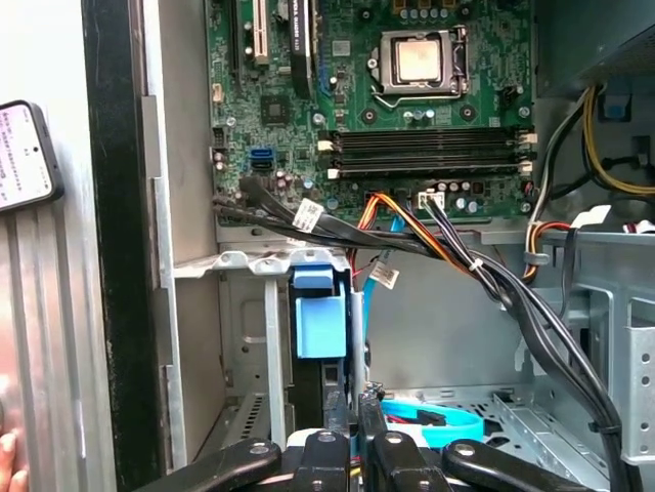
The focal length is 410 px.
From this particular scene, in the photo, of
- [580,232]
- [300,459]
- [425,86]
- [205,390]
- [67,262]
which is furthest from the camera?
[67,262]

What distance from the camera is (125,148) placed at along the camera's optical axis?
152 millimetres

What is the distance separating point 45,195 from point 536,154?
37.4 cm

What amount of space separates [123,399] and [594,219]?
0.264 metres

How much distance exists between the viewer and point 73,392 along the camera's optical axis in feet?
1.105

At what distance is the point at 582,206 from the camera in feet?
1.054

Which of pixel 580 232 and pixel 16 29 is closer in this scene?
pixel 580 232

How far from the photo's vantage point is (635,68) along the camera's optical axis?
10.34 inches

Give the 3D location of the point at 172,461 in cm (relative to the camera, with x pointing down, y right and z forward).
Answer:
(8.8, -6.5, 16.7)

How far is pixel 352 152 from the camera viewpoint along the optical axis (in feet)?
0.978

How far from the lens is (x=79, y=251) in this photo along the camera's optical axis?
32.7cm

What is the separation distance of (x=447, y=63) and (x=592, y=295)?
213 millimetres

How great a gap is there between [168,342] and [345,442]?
3.47 inches

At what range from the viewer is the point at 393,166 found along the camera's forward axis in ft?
0.970

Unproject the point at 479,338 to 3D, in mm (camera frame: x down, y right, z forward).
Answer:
(73, 127, 337)

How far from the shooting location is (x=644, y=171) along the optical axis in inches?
12.48

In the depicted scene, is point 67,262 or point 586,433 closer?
point 586,433

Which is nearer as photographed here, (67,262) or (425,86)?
(425,86)

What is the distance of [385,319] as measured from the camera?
0.335 m

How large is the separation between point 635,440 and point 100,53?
269mm

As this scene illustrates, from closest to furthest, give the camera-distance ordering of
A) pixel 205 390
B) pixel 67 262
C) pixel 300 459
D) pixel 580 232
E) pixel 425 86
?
pixel 300 459
pixel 580 232
pixel 205 390
pixel 425 86
pixel 67 262

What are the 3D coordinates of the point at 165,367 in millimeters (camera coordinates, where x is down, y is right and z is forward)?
(47, -66, 164)

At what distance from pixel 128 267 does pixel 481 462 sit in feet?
0.445
